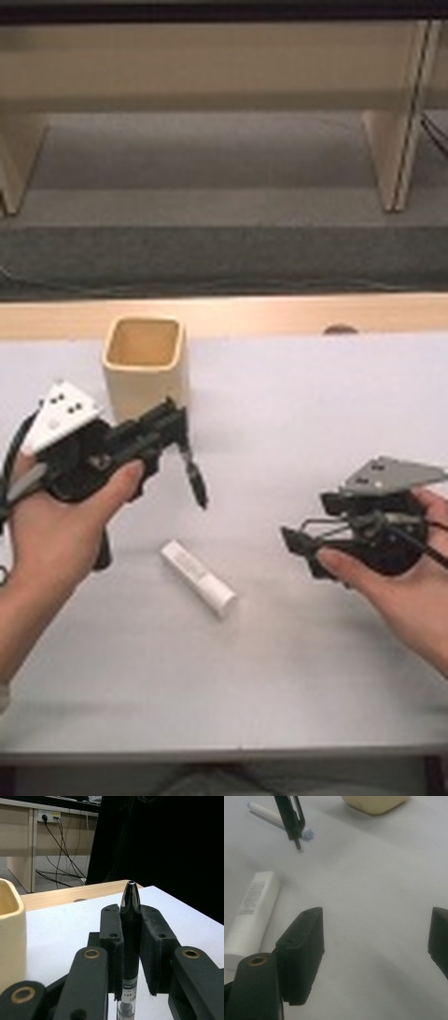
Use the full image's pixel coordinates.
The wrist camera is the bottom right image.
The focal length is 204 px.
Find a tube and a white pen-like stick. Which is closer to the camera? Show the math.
Tube: at (250, 917), depth ≈ 15.6 cm
White pen-like stick: at (270, 816), depth ≈ 28.2 cm
Comparison: 15.6 < 28.2
Answer: tube
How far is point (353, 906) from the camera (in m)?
0.18
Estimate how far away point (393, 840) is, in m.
0.23
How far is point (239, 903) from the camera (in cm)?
19.6
